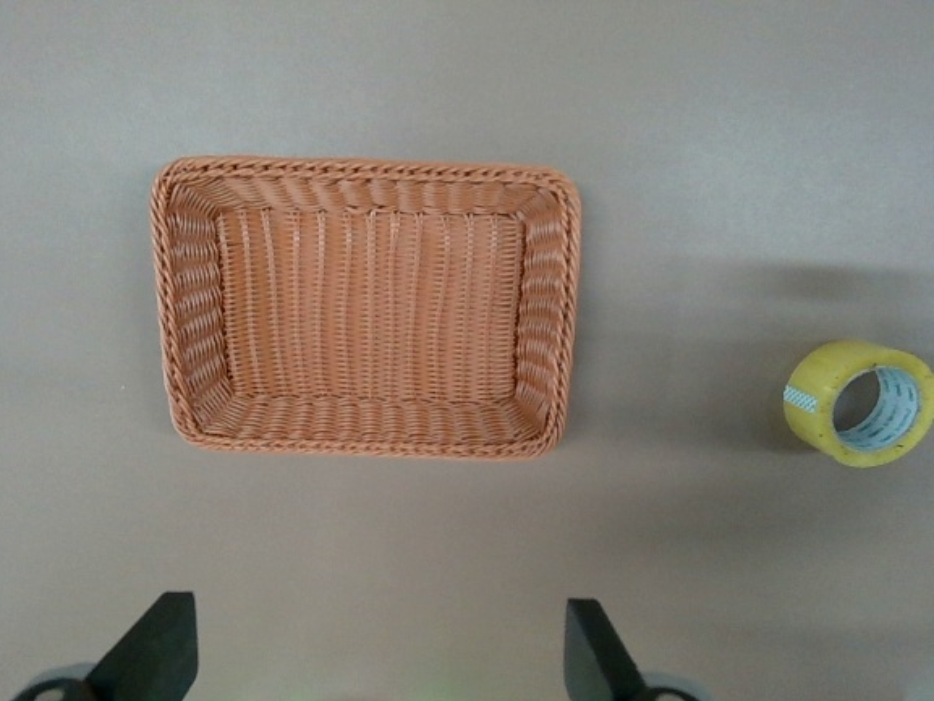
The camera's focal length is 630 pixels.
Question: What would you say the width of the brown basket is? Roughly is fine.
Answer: I'd say 24 centimetres.

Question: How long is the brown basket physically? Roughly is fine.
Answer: It's about 34 centimetres long.

